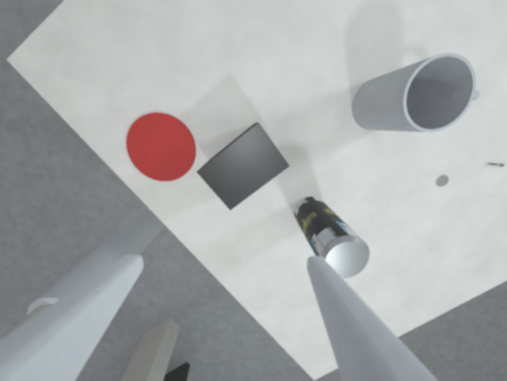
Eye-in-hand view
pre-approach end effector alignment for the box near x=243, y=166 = right 0.003m, up 0.013m
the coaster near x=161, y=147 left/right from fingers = left 0.119m
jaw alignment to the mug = right 0.225m, up 0.090m
